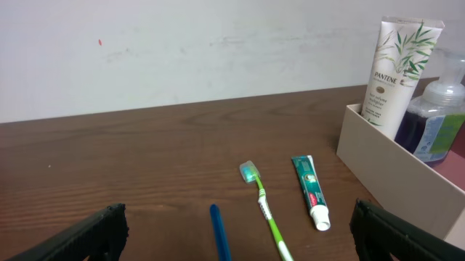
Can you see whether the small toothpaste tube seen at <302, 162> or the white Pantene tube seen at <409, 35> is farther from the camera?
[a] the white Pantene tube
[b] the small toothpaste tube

b

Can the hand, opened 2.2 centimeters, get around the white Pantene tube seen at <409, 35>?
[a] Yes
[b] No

b

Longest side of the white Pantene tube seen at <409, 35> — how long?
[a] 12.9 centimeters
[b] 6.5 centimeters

a

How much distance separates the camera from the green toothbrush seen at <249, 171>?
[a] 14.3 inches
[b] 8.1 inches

a

